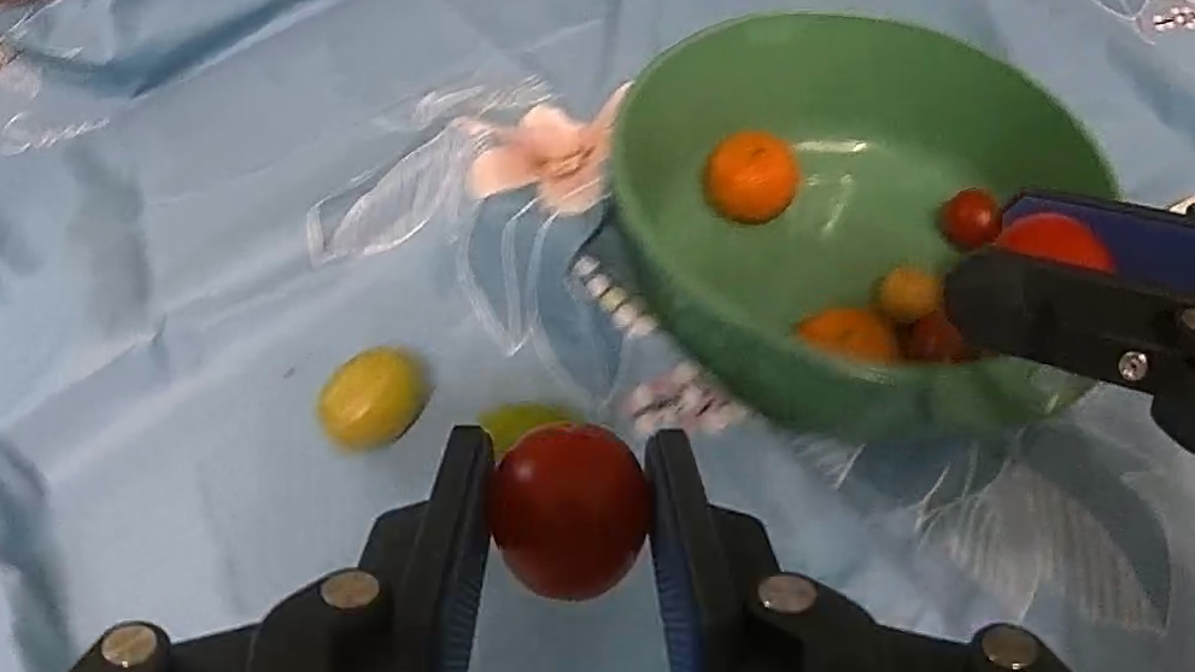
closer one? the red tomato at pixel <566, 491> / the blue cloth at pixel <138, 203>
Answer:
the red tomato
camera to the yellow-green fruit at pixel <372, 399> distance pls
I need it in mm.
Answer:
approx. 264 mm
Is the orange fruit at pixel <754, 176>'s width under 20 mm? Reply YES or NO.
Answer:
NO
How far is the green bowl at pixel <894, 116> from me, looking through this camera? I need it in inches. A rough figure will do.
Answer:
approx. 13 in
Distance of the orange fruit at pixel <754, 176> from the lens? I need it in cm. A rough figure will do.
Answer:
approx. 32 cm
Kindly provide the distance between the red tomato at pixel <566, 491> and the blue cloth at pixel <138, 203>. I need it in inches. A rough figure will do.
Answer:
approx. 15 in
